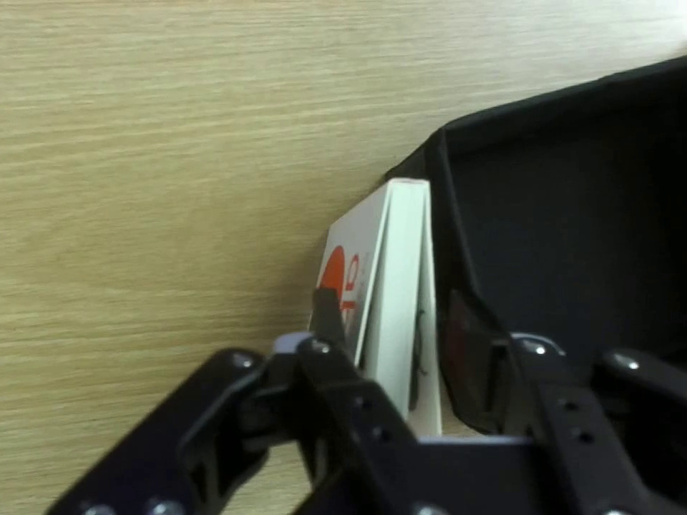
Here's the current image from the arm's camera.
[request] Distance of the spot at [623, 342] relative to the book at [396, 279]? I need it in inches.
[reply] 7.1 inches
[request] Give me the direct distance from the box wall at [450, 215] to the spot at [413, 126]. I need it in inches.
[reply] 4.1 inches
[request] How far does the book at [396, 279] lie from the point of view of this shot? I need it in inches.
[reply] 6.6 inches
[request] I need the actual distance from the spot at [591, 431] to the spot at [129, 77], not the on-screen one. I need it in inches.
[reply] 9.8 inches
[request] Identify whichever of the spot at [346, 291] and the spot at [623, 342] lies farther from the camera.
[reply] the spot at [623, 342]
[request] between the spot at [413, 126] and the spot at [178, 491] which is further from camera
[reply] the spot at [413, 126]
